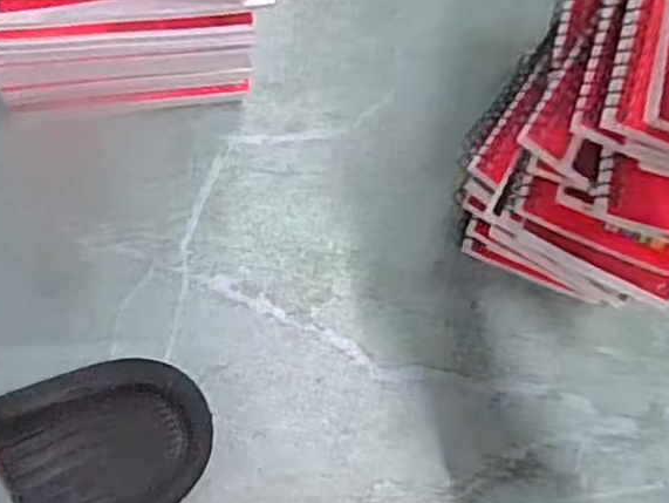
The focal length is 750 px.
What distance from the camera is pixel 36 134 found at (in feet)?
1.35

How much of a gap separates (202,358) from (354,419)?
0.09 m

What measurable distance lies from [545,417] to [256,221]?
19.5cm

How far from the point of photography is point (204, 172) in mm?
434

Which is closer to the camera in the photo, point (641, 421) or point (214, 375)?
point (214, 375)

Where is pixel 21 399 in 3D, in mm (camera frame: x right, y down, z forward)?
(-158, 73, 357)

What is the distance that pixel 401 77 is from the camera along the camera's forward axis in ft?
1.58

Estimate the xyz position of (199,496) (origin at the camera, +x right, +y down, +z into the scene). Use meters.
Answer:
(-0.070, 0.130, 0.385)

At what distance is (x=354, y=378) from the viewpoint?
1.393 ft

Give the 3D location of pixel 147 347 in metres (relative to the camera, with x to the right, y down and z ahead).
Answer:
(-0.101, 0.051, 0.398)

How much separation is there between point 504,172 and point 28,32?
0.796 ft

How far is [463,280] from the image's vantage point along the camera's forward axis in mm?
456

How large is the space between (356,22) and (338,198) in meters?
0.11

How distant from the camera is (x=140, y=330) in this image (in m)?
0.40

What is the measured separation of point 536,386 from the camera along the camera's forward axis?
452mm

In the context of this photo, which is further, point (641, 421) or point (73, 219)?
point (641, 421)

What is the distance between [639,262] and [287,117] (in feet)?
0.64

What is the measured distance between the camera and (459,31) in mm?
498

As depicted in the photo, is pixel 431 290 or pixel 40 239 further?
pixel 431 290

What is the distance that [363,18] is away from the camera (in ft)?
1.61

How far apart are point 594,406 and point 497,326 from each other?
2.74 inches
